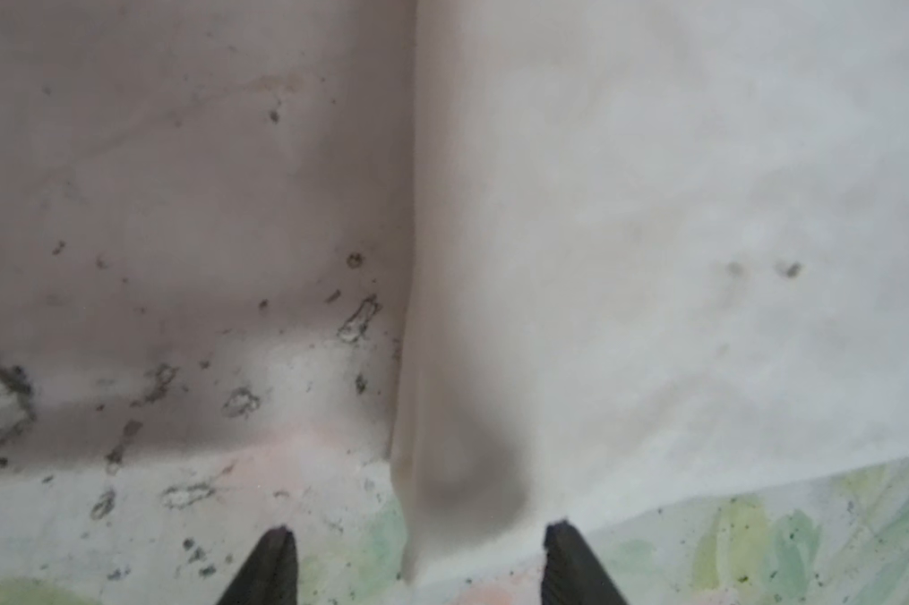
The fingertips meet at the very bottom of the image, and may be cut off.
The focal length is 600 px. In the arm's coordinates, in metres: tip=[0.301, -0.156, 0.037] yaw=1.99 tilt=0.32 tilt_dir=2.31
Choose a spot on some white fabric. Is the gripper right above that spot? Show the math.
White fabric: pixel (859, 83)
Spot straight below the gripper: (375, 449)
Offset right in the picture ≈ 0.080 m
Offset up in the picture ≈ 0.066 m
Picture right, in the arm's axes = (cos(yaw), sin(yaw)) = (cos(1.99), sin(1.99)) = (-0.407, 0.913)
Picture up, in the arm's axes = (-sin(yaw), cos(yaw)) = (-0.913, -0.407)
Move = offset right × picture right + offset up × picture up = 0.080 × (-0.407, 0.913) + 0.066 × (-0.913, -0.407) = (-0.093, 0.046) m
Target = tip + move = (0.301, -0.156) + (-0.093, 0.046) = (0.208, -0.110) m
Distance to move = √((-0.093)² + 0.046²) = 0.104 m
Lined up (within 0.02 m)? 0.104 ≥ 0.02, so no
